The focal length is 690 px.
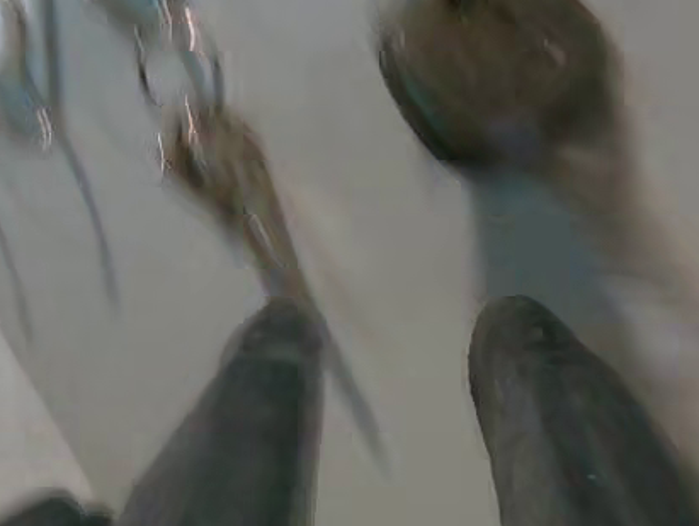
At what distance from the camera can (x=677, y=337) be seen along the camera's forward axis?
10.5cm

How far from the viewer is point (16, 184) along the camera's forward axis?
199mm

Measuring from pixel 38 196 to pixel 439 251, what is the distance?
127 millimetres

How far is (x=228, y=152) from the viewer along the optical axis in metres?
0.145

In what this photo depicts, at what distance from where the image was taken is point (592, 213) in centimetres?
10.6

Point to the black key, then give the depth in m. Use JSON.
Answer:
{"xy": [497, 60], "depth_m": 0.101}

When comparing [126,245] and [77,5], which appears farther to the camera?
[126,245]

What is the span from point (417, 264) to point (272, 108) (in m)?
0.042

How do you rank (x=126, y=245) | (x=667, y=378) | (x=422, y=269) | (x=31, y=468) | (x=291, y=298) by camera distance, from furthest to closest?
(x=31, y=468), (x=126, y=245), (x=291, y=298), (x=422, y=269), (x=667, y=378)

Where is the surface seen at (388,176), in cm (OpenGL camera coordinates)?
(0.7, 1.6, -12.6)

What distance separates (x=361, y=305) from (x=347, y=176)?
28 mm

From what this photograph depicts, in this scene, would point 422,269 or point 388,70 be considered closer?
point 388,70

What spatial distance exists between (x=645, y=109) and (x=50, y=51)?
136 millimetres

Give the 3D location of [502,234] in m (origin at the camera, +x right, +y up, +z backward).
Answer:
(0.026, 0.005, -0.116)

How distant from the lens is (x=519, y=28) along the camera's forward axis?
99 mm

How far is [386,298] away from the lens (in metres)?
0.137

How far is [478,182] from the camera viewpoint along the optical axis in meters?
0.115

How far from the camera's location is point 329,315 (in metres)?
0.148
